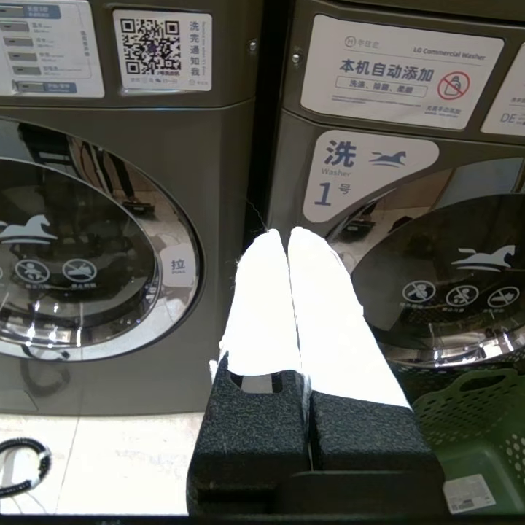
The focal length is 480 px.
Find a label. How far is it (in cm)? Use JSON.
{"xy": [402, 75], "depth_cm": 50.6}
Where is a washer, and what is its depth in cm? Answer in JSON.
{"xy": [13, 183], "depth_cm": 64.4}
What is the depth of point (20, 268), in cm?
76.7
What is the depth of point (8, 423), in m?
1.156
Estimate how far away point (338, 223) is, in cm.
67.3
